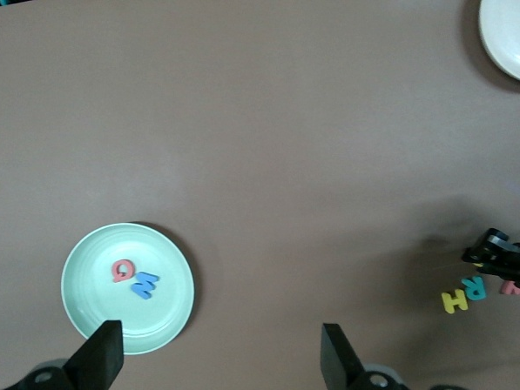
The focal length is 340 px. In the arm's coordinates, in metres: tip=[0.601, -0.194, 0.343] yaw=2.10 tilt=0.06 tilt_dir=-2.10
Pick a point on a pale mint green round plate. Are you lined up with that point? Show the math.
Pale mint green round plate: pixel (152, 321)
Going straight down, the gripper lands at: (244, 244)
Offset right in the picture ≈ -0.144 m
Offset up in the picture ≈ -0.115 m
Picture right, in the arm's axes = (cos(yaw), sin(yaw)) = (cos(2.10), sin(2.10)) = (-0.505, 0.863)
Picture up, in the arm's axes = (-sin(yaw), cos(yaw)) = (-0.863, -0.505)
Move = offset right * picture right + offset up * picture up = -0.144 * (-0.505, 0.863) + (-0.115) * (-0.863, -0.505) = (0.172, -0.066) m
Goal = tip + move = (0.601, -0.194) + (0.172, -0.066) = (0.773, -0.260) m
Length of the move = sqrt(0.172^2 + (-0.066)^2) = 0.184 m
Lined up (within 0.02 m)? 0.184 >= 0.02, so no
